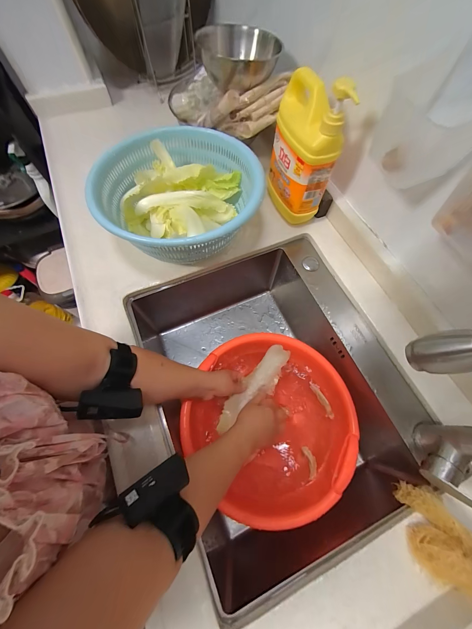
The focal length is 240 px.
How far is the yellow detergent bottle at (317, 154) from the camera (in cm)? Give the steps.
Opposite edges: (342, 77), (290, 224)
Actual size ≈ 29.8 cm
Size in pixels = √((342 − 290)² + (224 − 77)²) = 156 px
Depth = focal length × actual size / size in pixels = 240 × 29.8 / 156 = 45.8 cm
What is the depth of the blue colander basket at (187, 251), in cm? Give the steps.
Opposite edges: (85, 192), (264, 192)
Actual size ≈ 35.8 cm
Size in pixels = 264 − 85 = 179 px
Depth = focal length × actual size / size in pixels = 240 × 35.8 / 179 = 48.0 cm
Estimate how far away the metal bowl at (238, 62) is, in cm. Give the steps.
Opposite edges: (196, 44), (282, 45)
Actual size ≈ 17.3 cm
Size in pixels = √((282 − 196)² + (45 − 44)²) = 86 px
Depth = focal length × actual size / size in pixels = 240 × 17.3 / 86 = 48.3 cm
